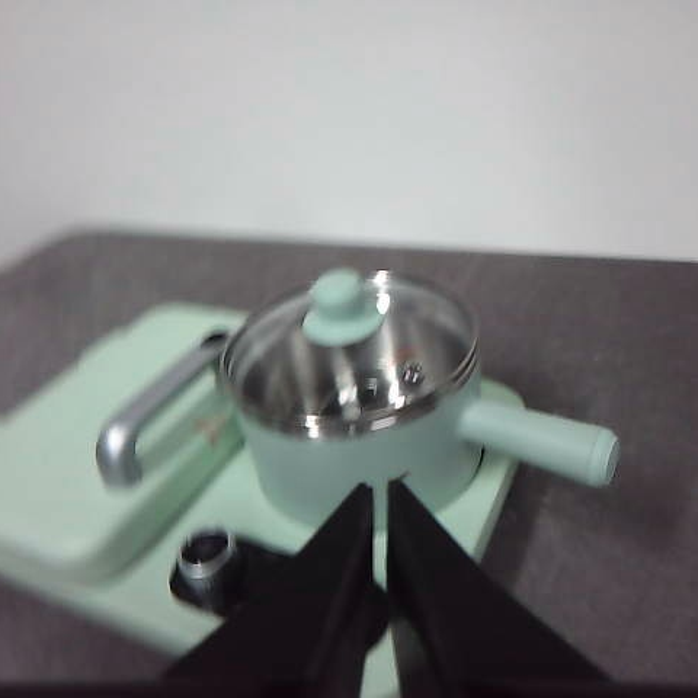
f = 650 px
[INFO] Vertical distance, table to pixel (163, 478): 8.5 centimetres.
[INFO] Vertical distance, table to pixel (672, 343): 0.0 centimetres.
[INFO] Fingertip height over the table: 26.6 centimetres.
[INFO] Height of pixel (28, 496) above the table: 8.9 centimetres.
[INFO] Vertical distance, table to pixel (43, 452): 8.9 centimetres.
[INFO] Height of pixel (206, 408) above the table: 9.1 centimetres.
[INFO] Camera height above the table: 35.9 centimetres.
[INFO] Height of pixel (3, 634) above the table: 0.0 centimetres.
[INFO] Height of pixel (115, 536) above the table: 8.1 centimetres.
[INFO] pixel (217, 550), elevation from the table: 7.4 centimetres.
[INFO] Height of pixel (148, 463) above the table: 9.3 centimetres.
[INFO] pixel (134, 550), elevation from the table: 6.5 centimetres.
